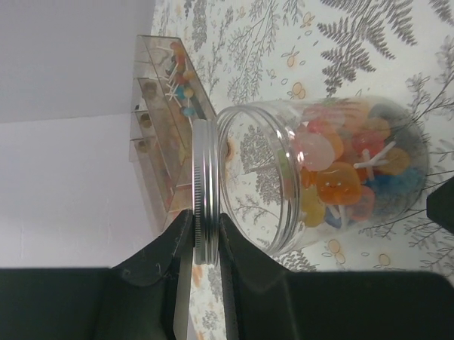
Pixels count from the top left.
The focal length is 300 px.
How far is it from the fingertips to the jar? No need to be exact.
Answer: Measured at the fingertips, my distance to the jar is 5 centimetres.
Forward gap along the gripper's axis between gripper tips and the red lollipop at (366, 139)? No need to be exact.
Answer: Along the gripper's pointing direction, the red lollipop at (366, 139) lies ahead of the fingertips by 3 centimetres.
Should the TCP slide left or right to align with the red lollipop at (366, 139)?
Answer: From the hand's current position, the red lollipop at (366, 139) is to the right.
how far is the hand from the lid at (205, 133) at the finger tips
No need to be exact.
Answer: From the end effector fingertips to the lid it is 4 centimetres.
